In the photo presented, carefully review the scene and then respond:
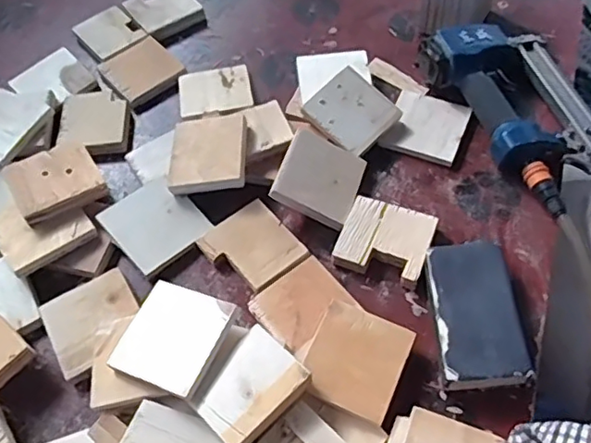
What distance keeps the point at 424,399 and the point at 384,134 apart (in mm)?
312

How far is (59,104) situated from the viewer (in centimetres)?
73.9

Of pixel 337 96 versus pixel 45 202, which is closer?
pixel 45 202

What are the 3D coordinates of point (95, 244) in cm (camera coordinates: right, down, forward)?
(-21.4, 2.5, 62.8)

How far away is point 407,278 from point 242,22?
458 millimetres

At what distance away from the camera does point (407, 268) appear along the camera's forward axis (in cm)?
57.5

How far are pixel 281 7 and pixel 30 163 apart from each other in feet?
1.342

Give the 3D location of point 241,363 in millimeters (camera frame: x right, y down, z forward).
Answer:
(-46, 123, 506)

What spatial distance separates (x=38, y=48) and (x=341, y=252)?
538mm

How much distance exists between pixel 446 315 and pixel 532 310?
93 mm

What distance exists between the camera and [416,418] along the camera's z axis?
0.465 meters

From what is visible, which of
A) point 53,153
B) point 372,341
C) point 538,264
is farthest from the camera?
point 53,153

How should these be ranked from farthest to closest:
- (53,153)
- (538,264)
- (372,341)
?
(53,153) > (538,264) > (372,341)

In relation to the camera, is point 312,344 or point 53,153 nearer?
point 312,344

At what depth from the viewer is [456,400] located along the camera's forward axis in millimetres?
523

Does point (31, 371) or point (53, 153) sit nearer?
point (31, 371)

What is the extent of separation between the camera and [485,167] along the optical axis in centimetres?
66.3

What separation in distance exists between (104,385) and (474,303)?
0.342m

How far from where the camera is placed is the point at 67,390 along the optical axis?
56.1 cm

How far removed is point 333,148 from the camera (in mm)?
652

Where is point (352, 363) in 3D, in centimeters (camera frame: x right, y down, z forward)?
(5.2, 12.8, 52.2)

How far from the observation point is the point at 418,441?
45.3 cm

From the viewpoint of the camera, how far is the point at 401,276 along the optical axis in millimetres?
581
